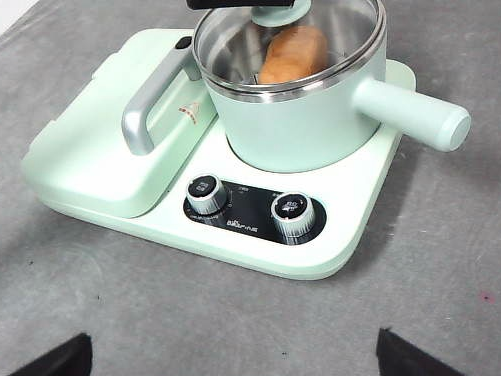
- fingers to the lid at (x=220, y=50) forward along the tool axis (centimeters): 33.4
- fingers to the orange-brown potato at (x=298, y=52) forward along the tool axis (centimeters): 29.8
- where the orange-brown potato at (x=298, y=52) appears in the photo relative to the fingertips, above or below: above
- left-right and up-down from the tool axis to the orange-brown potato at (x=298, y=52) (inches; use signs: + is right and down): [2.1, -3.2]
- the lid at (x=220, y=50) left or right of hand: left
